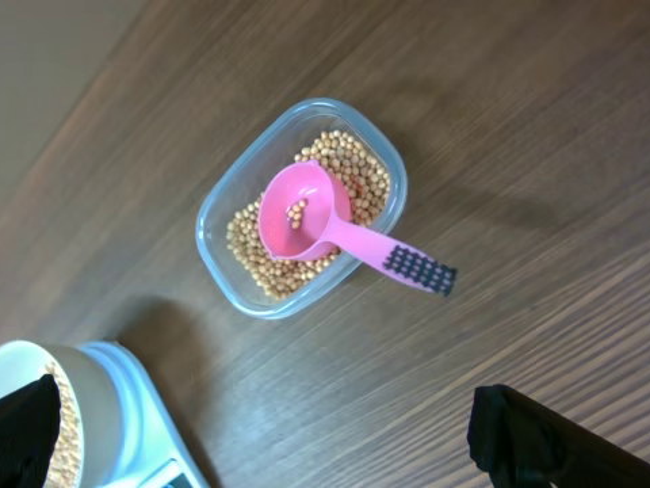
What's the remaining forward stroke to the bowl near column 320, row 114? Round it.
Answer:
around 26 centimetres
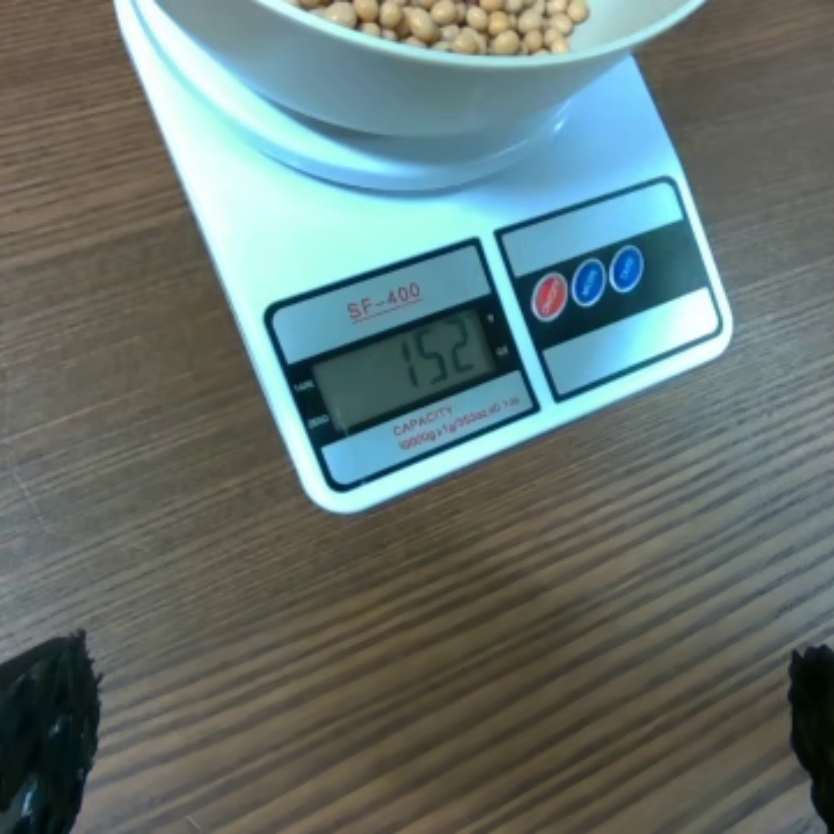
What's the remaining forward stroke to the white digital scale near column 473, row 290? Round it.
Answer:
around 15 centimetres
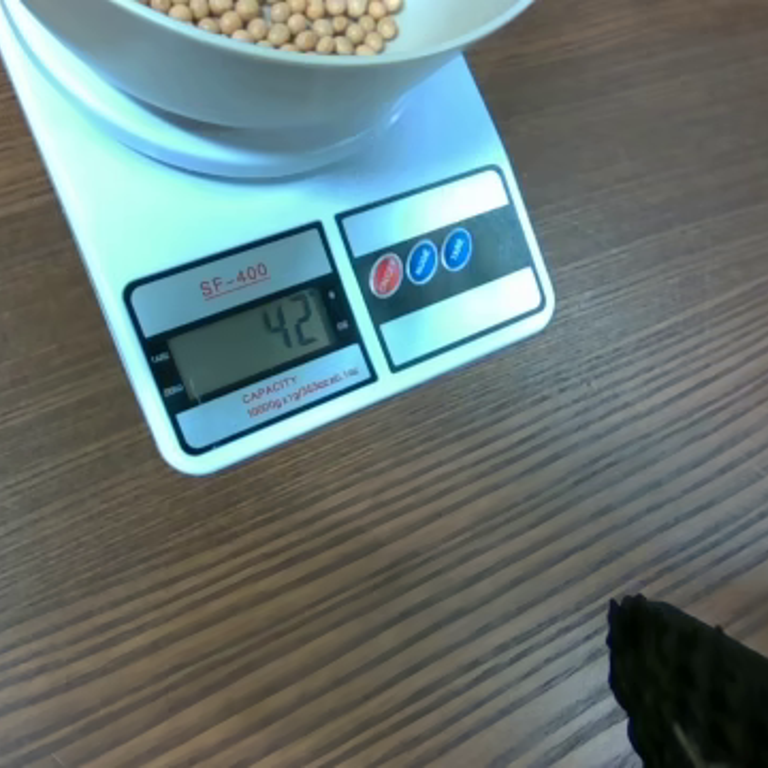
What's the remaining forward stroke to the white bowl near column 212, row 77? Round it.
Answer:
around 9 centimetres
